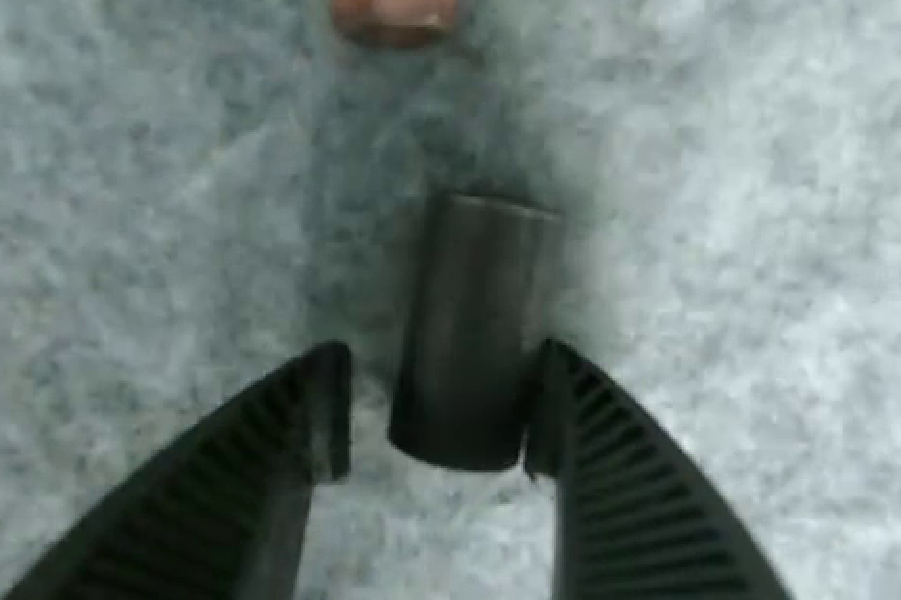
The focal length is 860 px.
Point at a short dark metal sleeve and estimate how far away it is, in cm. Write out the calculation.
Pixel: (466, 380)
Opposite edges: (451, 465), (501, 200)
Size in the image = √((501 − 451)² + (465 − 200)²) = 270 px
Actual size ≈ 3.4 cm
Depth = focal length × actual size / size in the image = 860 × 3.4 / 270 = 10.8 cm
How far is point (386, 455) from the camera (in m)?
0.121
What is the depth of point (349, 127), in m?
0.116
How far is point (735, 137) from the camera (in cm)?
11.9
